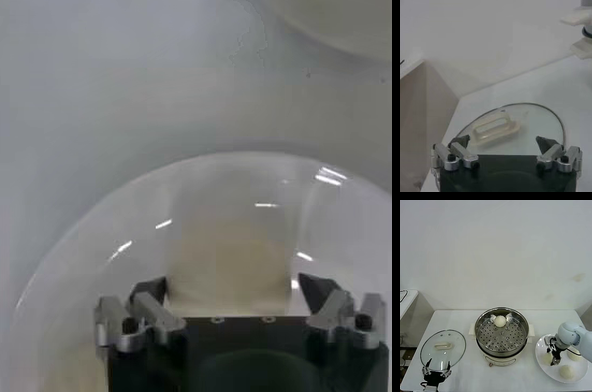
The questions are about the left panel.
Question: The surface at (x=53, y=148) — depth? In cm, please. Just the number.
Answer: 24.5

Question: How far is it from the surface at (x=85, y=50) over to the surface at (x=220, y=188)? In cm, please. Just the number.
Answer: 13.2

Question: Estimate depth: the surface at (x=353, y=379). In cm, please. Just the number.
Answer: 12.7

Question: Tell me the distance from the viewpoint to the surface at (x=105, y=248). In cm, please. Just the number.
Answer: 22.2

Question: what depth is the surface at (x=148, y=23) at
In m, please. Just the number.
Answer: 0.241

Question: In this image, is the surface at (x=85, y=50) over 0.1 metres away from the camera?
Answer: yep

